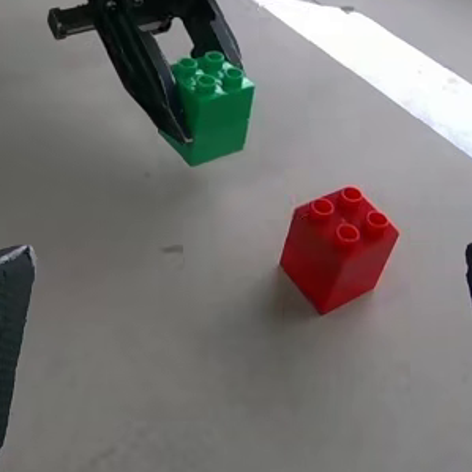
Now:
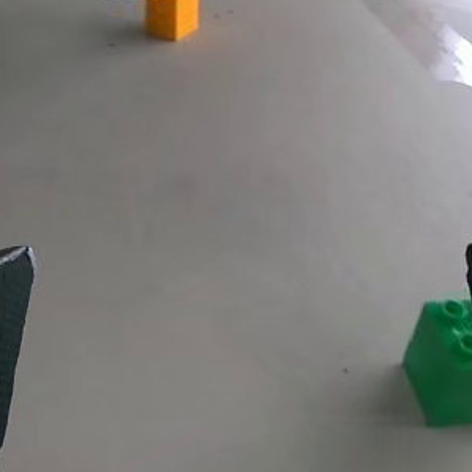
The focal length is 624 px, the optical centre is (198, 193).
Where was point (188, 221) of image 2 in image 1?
out of view
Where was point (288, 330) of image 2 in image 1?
[80, 149]
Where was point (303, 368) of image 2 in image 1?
[100, 173]
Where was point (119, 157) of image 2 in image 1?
out of view
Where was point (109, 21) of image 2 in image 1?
out of view
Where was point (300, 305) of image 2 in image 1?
[86, 129]
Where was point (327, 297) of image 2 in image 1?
[107, 118]
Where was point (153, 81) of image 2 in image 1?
out of view
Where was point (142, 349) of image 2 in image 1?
out of view
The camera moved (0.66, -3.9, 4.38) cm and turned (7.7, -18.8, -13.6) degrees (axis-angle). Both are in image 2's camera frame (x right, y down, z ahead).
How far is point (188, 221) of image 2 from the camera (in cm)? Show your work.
Same point in image 1: out of view, so can't triangulate
Estimated depth ≈ 31.5 cm
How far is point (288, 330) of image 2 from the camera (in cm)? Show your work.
Same point in image 1: (80, 149)
Lens distortion: small
Corrected for the turn = (80, 149) rotated by (-7.7, 18.8, 13.6) degrees = (289, 231)
Disparity in y = 231 − 330 = -99 px
Pixels from centre = 231 − 193 = 38 px
Depth = (focal length × move down − pixels from centre × move ahead) ÷ disparity = (624 × (-3.9) − 38 × 4.38) ÷ (-99) = (-2433.6 − 166.44) ÷ (-99) = -2600.04 ÷ (-99) = 26.3 cm
